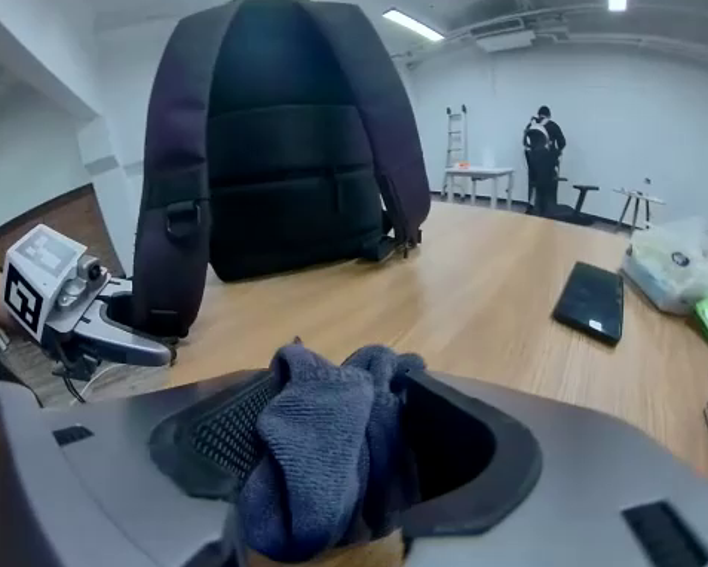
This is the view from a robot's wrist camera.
| larger camera distance point column 460, row 122 or point column 492, row 103 | Point column 460, row 122. |
| point-to-point distance point column 264, row 140–point column 429, row 355 | 0.31 m. |
| point column 273, row 174 depth | 0.27 m. |
| point column 264, row 140 or point column 472, row 134 in front | Point column 264, row 140. |
